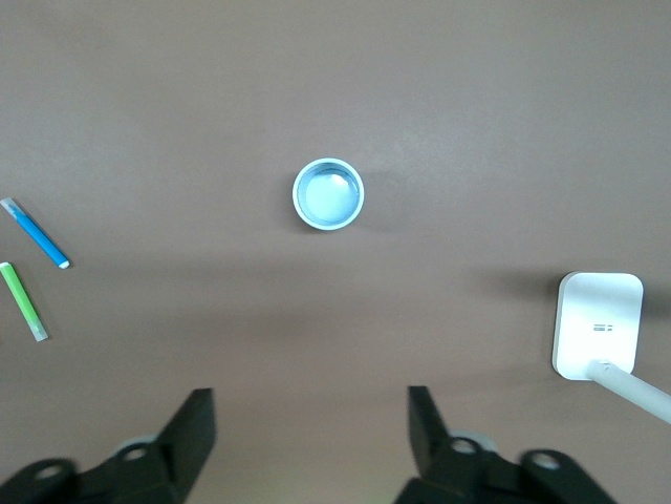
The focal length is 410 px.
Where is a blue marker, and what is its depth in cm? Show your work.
Location: (15, 210)
Opposite edges: (4, 199), (67, 267)
Span in the image = sqrt((67 - 4)**2 + (267 - 199)**2) = 93 px
Real span ~ 13.4 cm
Depth = focal length * real span / span in the image = 410 * 13.4 / 93 = 59.1 cm
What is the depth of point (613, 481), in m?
0.66
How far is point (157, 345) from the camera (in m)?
0.64
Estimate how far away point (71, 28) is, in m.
0.58
